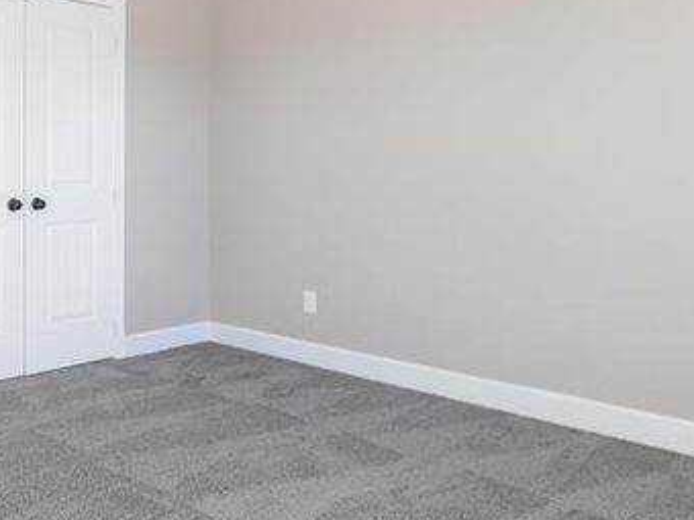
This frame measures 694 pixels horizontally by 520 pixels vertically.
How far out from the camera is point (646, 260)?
153 inches

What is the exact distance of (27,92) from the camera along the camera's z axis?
4133mm

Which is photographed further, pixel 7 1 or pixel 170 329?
pixel 170 329

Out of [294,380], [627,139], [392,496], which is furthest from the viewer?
[294,380]

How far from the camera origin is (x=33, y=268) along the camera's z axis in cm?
427

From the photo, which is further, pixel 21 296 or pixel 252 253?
pixel 252 253

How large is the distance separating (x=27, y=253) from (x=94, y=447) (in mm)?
1391

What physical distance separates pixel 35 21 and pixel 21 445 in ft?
7.44

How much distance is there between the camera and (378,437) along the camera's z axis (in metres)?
3.75

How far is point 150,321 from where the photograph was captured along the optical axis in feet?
16.4

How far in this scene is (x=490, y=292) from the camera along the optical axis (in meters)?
4.27

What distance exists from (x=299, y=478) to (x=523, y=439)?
3.64 ft

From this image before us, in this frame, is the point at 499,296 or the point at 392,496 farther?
the point at 499,296

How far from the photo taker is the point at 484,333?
430 cm

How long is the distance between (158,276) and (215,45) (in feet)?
5.09

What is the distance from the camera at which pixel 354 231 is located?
185 inches

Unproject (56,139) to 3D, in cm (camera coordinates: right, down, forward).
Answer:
(-162, -67, 433)

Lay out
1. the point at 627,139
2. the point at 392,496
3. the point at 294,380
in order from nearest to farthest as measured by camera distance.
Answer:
the point at 392,496, the point at 627,139, the point at 294,380

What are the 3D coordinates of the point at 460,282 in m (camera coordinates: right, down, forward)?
(0.50, 0.09, 4.35)

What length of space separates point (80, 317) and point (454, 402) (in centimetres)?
202

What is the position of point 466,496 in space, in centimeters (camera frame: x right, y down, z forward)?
(36, 81, 320)

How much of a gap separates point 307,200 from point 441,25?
124cm

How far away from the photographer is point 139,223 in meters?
4.89
